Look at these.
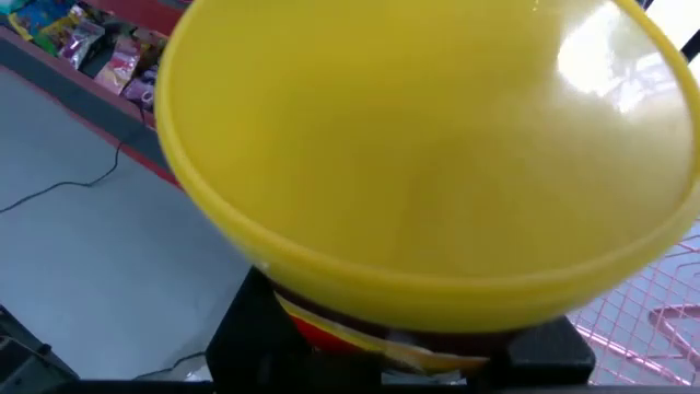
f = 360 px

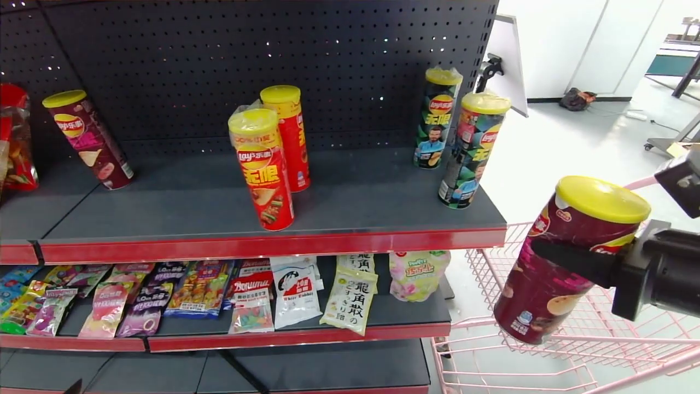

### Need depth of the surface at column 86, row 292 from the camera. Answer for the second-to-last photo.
1.28 m

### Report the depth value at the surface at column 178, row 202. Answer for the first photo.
1.35 m

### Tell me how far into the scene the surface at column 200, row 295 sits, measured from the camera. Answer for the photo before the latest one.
1.20 m

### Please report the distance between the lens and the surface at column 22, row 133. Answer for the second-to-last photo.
1.62 m

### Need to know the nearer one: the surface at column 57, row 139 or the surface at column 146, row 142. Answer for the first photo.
the surface at column 146, row 142

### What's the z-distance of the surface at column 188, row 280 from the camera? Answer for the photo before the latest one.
1.23 m

